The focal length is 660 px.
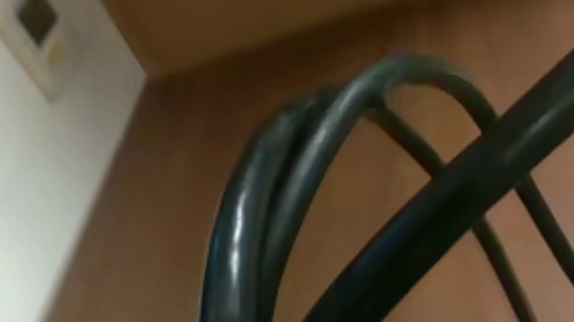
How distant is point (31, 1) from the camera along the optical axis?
0.85 m

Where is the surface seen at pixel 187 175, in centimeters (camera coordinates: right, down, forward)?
(-12.8, 1.9, 83.8)

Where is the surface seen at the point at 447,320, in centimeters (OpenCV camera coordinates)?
(12.8, 12.9, 53.4)

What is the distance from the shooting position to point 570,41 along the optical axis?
737mm

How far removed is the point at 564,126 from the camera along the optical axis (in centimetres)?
7.7

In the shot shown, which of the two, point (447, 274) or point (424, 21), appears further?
point (424, 21)

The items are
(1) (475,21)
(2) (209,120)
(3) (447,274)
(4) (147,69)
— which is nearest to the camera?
(3) (447,274)

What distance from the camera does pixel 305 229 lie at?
26.69 inches

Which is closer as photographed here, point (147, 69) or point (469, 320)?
point (469, 320)

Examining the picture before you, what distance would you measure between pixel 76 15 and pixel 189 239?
0.41m

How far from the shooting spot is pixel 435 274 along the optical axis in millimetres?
573

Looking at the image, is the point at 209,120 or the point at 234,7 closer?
the point at 209,120

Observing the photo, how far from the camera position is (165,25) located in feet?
3.42

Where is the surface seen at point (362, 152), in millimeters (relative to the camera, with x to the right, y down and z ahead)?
(81, -8, 736)

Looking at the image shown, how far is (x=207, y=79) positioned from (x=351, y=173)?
0.38m

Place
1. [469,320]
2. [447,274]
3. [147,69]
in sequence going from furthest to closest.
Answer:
1. [147,69]
2. [447,274]
3. [469,320]

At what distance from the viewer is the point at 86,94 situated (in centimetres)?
91.6

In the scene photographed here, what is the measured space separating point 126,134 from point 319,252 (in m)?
0.45

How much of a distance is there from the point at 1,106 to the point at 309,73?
1.300ft

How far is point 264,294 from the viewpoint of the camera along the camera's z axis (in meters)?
0.08

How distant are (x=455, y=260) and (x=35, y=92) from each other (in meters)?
0.55

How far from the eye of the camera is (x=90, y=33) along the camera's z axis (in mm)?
962

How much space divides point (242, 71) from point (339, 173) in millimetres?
323
